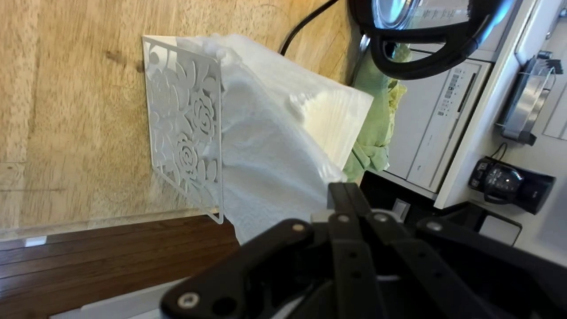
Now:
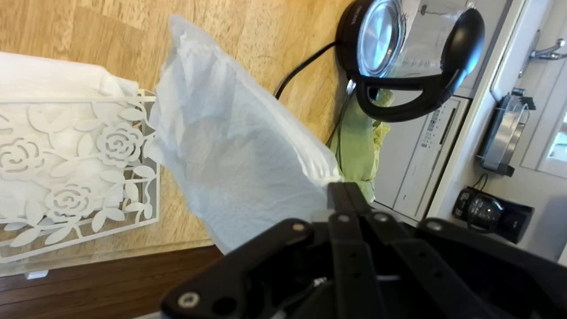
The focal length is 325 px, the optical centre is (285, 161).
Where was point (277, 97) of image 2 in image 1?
[283, 53]
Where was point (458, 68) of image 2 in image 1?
[488, 14]
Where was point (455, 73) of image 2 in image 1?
[484, 19]
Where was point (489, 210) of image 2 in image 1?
[507, 180]
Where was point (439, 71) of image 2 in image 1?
[466, 18]
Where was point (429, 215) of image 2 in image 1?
[443, 188]
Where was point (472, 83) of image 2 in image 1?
[496, 44]
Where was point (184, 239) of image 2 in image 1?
[187, 206]
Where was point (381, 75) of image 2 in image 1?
[399, 28]
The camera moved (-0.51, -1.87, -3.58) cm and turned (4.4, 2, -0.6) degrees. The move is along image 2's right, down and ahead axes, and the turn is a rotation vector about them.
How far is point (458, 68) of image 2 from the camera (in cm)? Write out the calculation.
In image 1: (488, 14)
Lens distortion: small
Corrected for the turn = (488, 14) rotated by (-4.4, -2, 0.6) degrees = (468, 48)
Disparity in y = 48 - 68 = -20 px
Pixels from centre = 48 - 161 = -113 px
Depth = (focal length * move down - pixels from centre * move ahead) / disparity = (325 * (-1.87) - (-113) * (-3.58)) / (-20) = (-607.75 - 404.54) / (-20) = -1012.29 / (-20) = 50.6 cm
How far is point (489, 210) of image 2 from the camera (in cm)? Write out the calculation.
In image 1: (507, 180)
Lens distortion: small
Corrected for the turn = (507, 180) rotated by (-4.4, -2, 0.6) degrees = (492, 207)
Disparity in x = 492 - 489 = 3 px, too small to triangulate
Depth by eye ~ 170.1 cm
